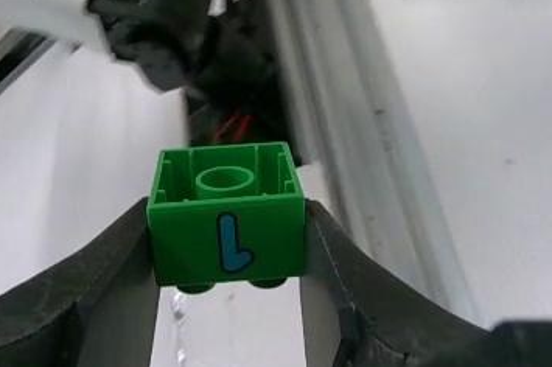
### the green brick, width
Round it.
3 cm

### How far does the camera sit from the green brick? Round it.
13 cm

